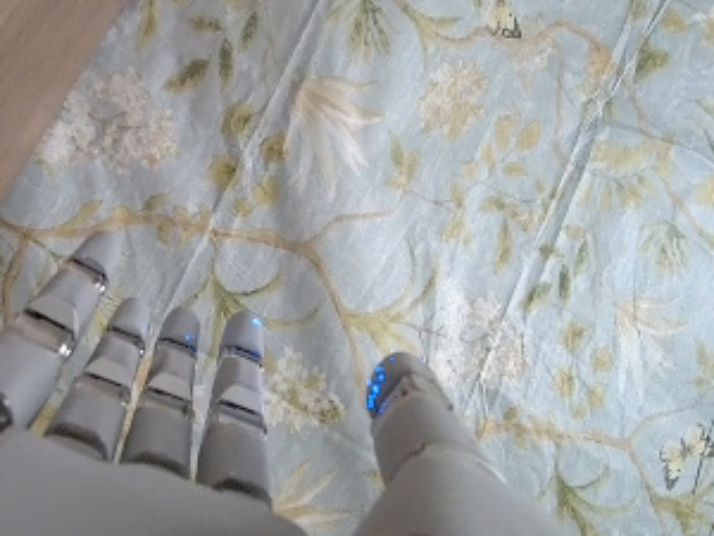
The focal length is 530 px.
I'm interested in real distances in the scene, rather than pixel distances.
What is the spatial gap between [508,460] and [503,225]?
0.775 ft

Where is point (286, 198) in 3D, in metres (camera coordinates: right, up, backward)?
(-0.072, 0.062, -0.533)

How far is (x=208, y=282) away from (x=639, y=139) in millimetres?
530

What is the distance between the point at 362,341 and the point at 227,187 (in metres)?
0.195

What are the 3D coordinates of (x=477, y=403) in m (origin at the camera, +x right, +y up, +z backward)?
(0.121, -0.137, -0.612)

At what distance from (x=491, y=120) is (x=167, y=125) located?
0.351m

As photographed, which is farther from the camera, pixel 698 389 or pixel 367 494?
pixel 698 389

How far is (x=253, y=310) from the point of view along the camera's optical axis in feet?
1.684

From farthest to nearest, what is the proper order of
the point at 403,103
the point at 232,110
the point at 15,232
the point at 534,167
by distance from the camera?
the point at 534,167
the point at 403,103
the point at 232,110
the point at 15,232

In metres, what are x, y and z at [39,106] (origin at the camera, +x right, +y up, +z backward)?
(-0.257, 0.126, -0.398)

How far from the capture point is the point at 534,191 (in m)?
0.677

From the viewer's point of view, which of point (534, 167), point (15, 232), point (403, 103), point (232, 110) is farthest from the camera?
point (534, 167)

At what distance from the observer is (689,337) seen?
2.455 feet

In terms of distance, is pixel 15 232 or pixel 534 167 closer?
pixel 15 232

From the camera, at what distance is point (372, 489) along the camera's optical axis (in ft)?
1.760

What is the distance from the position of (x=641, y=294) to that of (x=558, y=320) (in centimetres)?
11.4

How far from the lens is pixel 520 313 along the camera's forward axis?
65.1cm

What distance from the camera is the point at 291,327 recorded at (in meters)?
0.524

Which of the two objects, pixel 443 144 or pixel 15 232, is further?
pixel 443 144

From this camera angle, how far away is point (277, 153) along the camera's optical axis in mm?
534

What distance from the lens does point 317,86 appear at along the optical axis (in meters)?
0.555

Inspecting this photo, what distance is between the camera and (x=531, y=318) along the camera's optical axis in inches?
25.88

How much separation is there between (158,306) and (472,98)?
395 mm
